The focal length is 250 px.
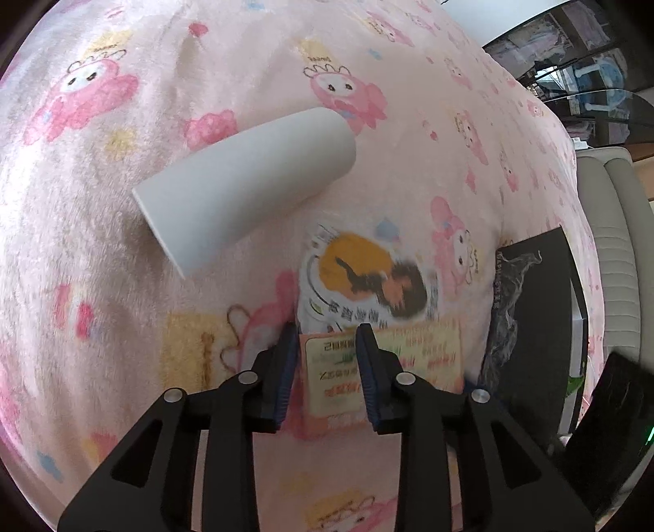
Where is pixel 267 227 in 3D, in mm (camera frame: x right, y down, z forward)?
(-28, -19, 119)

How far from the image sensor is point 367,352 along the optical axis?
0.095 meters

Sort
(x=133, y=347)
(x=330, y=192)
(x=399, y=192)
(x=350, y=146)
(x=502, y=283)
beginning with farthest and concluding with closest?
(x=502, y=283) > (x=399, y=192) > (x=330, y=192) > (x=350, y=146) > (x=133, y=347)

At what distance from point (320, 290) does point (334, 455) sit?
0.100m

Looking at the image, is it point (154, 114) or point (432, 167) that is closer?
point (154, 114)

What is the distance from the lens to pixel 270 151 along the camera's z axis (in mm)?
93

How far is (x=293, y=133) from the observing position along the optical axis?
0.098 metres

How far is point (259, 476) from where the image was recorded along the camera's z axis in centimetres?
9.4

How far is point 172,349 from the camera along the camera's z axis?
3.45 inches

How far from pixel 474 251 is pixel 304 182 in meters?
0.191

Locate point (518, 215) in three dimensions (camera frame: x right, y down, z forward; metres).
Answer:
(0.319, -0.085, 0.319)

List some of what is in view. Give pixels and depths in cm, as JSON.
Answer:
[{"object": "white pack", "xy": [363, 282], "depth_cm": 14.2}, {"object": "pink cartoon-print blanket", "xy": [122, 327], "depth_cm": 7.5}, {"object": "orange card", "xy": [428, 353], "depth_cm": 13.6}, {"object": "black book", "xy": [531, 327], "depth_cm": 18.9}, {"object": "white cup", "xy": [249, 188], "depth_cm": 8.9}]

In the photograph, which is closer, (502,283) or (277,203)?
(277,203)

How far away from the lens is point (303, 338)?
11.8 centimetres

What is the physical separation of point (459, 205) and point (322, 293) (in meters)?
0.170

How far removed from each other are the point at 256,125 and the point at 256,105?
0.051 ft

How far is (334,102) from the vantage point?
0.505 ft

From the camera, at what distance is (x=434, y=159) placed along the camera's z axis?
0.201 m
